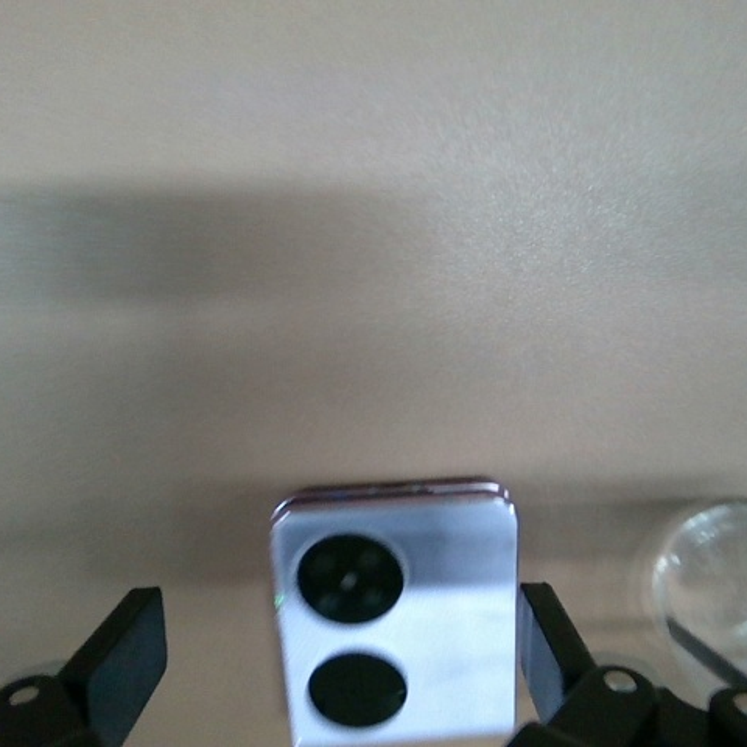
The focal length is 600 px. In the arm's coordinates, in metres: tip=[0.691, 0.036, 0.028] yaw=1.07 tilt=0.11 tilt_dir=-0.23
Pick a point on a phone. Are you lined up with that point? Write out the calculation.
Phone: pixel (397, 571)
Where the gripper would land: (343, 558)
Error right in the image ≈ 0.016 m
Error up in the image ≈ -0.004 m
Image right, in the arm's axes = (cos(yaw), sin(yaw)) = (cos(1.07), sin(1.07)) = (0.480, 0.877)
Image up, in the arm's axes = (-sin(yaw), cos(yaw)) = (-0.877, 0.480)
Move = error right * image right + error up * image up = 0.016 * (0.480, 0.877) + (-0.004) * (-0.877, 0.480) = (0.011, 0.012) m
Goal = tip + move = (0.691, 0.036) + (0.011, 0.012) = (0.702, 0.048) m
Distance to move = sqrt(0.011^2 + 0.012^2) = 0.016 m
Lined up (within 0.02 m)? 0.016 < 0.02, so yes
